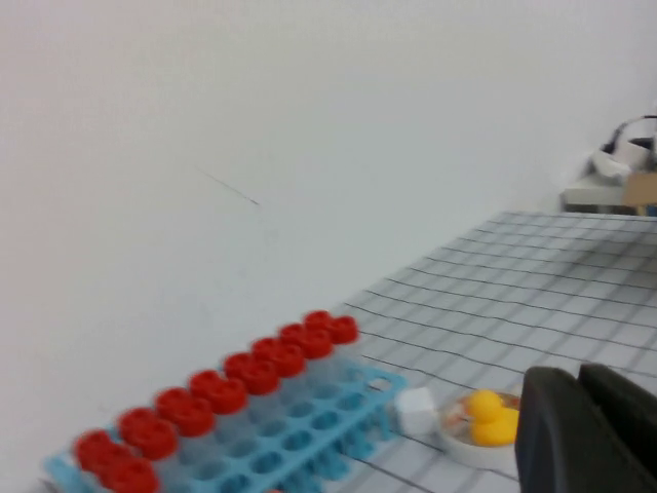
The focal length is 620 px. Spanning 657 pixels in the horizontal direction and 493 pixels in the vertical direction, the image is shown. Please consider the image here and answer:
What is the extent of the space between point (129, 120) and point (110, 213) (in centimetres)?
10.0

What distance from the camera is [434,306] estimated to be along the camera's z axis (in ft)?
2.831

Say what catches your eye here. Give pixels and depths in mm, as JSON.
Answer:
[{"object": "rack", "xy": [308, 438], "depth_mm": 522}]

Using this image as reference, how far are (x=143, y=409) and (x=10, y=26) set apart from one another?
1.217 ft

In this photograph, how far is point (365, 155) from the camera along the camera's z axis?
0.923 m

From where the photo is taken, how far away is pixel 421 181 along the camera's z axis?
1027mm

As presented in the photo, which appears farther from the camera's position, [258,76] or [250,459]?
[258,76]

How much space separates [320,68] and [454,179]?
14.27 inches

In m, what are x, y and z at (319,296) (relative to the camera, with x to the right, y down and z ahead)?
(-0.017, 0.064, 0.900)

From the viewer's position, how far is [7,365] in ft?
1.997

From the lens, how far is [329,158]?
87.3 cm

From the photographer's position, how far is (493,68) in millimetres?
1113

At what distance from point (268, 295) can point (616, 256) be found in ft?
1.687

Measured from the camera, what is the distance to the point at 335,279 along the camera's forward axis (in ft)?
3.012

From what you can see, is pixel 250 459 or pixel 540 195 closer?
pixel 250 459

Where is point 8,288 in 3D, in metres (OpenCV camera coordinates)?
(-0.308, 0.034, 0.601)

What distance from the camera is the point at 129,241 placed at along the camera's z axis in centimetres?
68.3

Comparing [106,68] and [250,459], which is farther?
[106,68]
